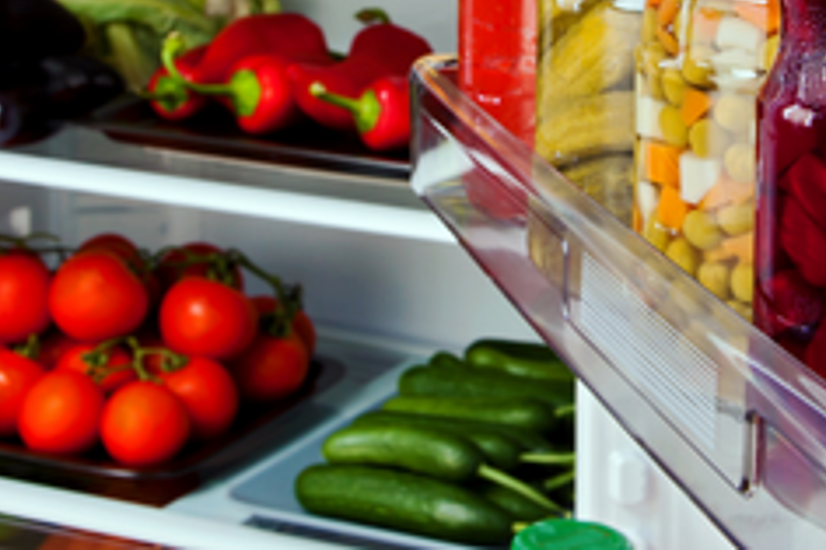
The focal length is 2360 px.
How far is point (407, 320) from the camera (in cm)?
158.9
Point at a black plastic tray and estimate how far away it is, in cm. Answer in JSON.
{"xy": [89, 464], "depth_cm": 135.1}
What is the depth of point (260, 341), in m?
1.46
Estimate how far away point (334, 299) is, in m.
1.61
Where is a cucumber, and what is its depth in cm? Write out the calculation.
Location: (481, 411)
Edge pixels: (383, 404), (554, 418)
Apparent size = sqrt((554 - 383)^2 + (418 - 404)^2) = 172 px
Real size: about 9.7 cm
Depth = focal length * real size / apparent size = 2360 * 9.7 / 172 = 133.1 cm
